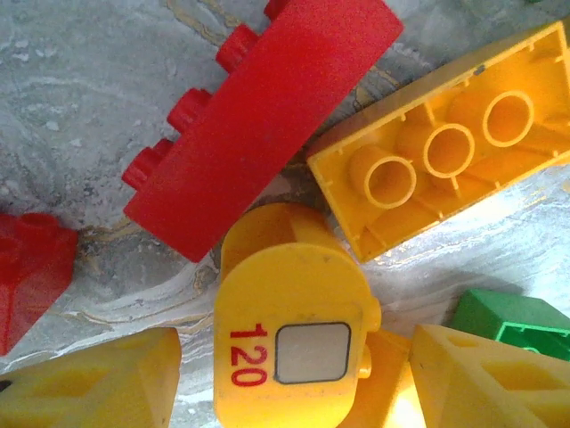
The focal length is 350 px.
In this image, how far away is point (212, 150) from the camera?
0.224 ft

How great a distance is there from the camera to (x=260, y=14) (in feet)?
0.292

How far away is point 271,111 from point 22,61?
0.069 m

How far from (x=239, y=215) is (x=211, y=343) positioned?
6.8 centimetres

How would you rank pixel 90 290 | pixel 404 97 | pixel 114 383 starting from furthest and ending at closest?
pixel 90 290 → pixel 404 97 → pixel 114 383

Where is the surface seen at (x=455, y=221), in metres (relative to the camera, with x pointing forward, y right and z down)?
(0.116, 0.056, 0.002)

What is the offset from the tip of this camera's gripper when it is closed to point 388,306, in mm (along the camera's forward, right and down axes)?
(32, 34, -2)

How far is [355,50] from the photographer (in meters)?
0.065

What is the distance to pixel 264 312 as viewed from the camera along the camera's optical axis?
8.2 centimetres

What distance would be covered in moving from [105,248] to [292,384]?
68 millimetres

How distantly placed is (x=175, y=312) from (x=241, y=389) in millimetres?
39

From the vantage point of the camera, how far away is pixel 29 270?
0.258 ft

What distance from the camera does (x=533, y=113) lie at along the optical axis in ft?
0.271

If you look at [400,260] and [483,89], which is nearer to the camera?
[483,89]

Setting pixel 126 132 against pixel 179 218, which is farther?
pixel 126 132

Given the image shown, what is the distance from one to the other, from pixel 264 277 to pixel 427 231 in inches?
2.53

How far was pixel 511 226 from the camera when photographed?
119 mm

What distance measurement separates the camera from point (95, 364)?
71 millimetres

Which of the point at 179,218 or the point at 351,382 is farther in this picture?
the point at 351,382

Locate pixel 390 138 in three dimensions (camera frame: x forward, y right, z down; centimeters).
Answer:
(8.7, 2.5, -1.9)

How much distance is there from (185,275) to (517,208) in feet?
0.370

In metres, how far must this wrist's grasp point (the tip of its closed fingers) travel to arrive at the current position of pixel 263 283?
0.025

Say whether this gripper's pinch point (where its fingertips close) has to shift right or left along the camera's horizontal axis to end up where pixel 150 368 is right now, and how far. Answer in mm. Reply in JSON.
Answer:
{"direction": "left", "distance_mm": 32}

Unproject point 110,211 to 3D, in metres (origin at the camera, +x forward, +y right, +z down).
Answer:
(0.102, -0.052, -0.001)

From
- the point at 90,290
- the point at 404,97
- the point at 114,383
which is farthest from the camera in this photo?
the point at 90,290

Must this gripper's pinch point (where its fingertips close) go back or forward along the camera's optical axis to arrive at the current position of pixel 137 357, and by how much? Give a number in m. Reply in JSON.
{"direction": "back", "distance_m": 0.020}

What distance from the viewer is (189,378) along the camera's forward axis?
0.410 ft
